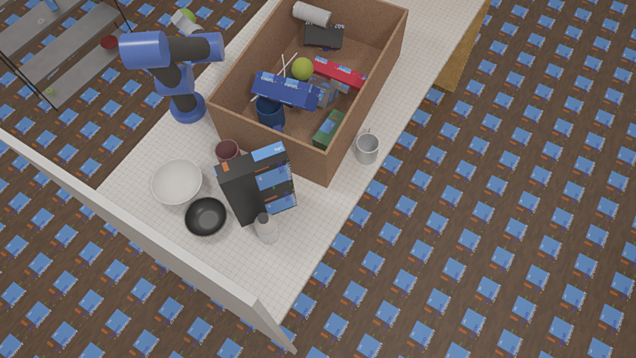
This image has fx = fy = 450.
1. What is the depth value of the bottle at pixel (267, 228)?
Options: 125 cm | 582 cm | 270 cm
125 cm
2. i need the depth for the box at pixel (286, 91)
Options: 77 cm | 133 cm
133 cm
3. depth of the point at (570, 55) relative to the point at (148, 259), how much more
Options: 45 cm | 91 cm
45 cm
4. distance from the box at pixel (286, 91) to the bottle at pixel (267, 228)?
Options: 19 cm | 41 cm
41 cm
